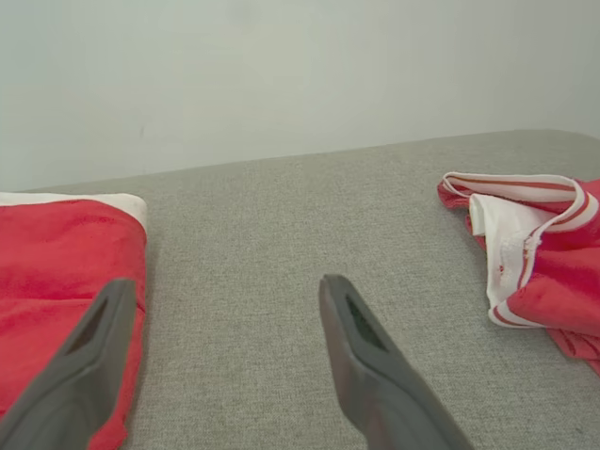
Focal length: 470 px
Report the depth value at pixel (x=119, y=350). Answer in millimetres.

About 88 millimetres.

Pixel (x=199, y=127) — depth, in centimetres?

About 62.7 centimetres.

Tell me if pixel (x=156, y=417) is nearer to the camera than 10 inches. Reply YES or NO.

YES.

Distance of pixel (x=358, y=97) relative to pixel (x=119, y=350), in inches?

About 23.0 inches.

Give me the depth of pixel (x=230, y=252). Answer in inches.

About 12.3 inches.

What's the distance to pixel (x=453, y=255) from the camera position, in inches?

About 11.7 inches.

